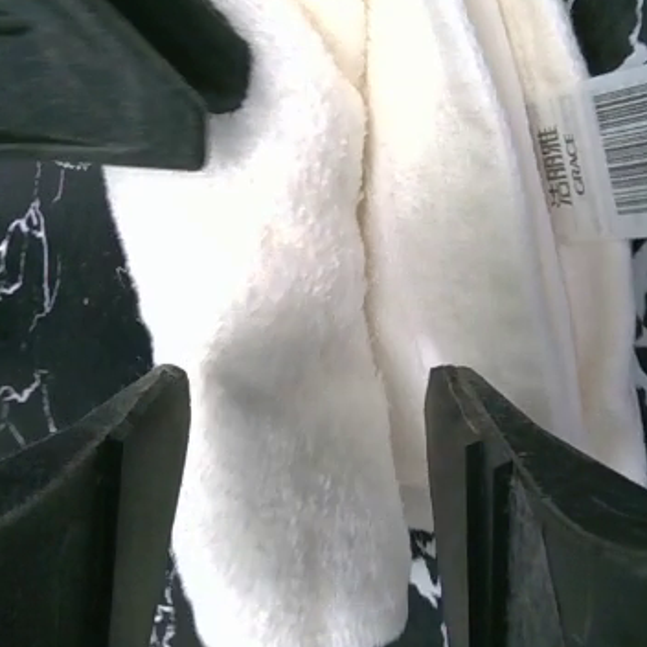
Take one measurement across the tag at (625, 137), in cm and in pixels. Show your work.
True span ≈ 3.1 cm
Edges: (615, 73), (643, 238)
Span in pixels = sqrt((643 - 615)^2 + (238 - 73)^2) = 167 px
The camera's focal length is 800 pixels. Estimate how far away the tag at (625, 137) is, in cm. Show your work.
Distance = focal length * true span / span in pixels = 800 * 3.1 / 167 = 14.9 cm
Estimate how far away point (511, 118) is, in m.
0.15
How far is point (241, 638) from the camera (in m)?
0.17
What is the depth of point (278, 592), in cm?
17.0
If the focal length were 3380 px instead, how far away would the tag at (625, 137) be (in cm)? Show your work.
Distance = focal length * true span / span in pixels = 3380 * 3.1 / 167 = 62.7 cm
